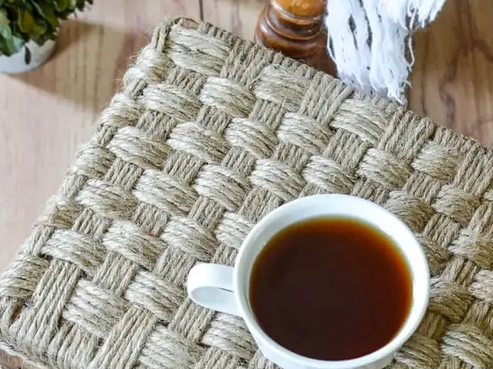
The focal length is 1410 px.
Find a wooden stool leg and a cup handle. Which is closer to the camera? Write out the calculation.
Wooden stool leg: pixel (295, 15), depth ≈ 95.0 cm
Cup handle: pixel (213, 288), depth ≈ 71.8 cm
Comparison: 71.8 < 95.0
Closer: cup handle
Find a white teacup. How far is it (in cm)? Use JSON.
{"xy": [238, 281], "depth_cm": 71.5}
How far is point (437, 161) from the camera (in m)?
0.784
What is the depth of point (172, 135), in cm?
78.9
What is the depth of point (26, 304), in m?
0.756
